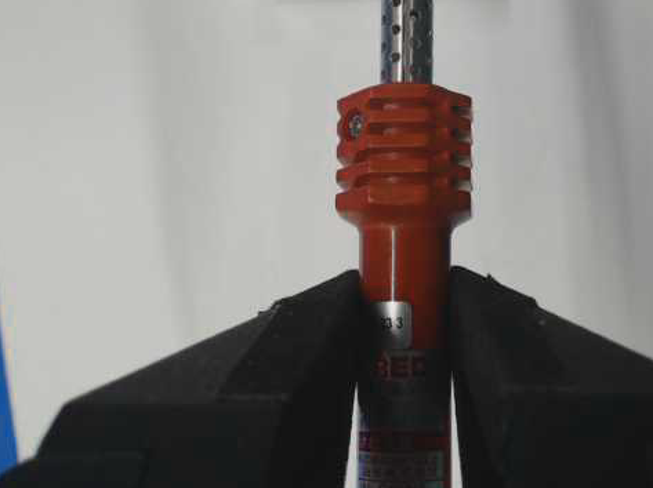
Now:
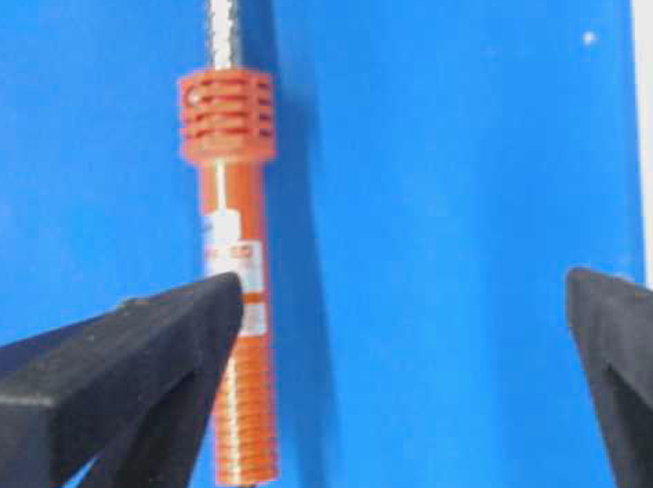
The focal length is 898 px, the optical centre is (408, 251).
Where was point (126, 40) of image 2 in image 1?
out of view
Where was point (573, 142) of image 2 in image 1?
out of view
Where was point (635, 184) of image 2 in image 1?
out of view
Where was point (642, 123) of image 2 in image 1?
out of view
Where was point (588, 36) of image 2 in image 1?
out of view
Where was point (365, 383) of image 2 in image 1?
out of view
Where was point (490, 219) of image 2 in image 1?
out of view
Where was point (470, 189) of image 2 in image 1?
out of view
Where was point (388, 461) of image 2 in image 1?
out of view
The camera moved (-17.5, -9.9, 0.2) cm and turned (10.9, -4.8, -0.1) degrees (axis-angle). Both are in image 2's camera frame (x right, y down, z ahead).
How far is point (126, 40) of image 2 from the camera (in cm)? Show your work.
Match in image 1: out of view, so can't triangulate
Depth by eye ≈ 24.9 cm
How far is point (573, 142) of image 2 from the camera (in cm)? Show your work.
Match in image 1: out of view, so can't triangulate
Depth by eye ≈ 26.0 cm
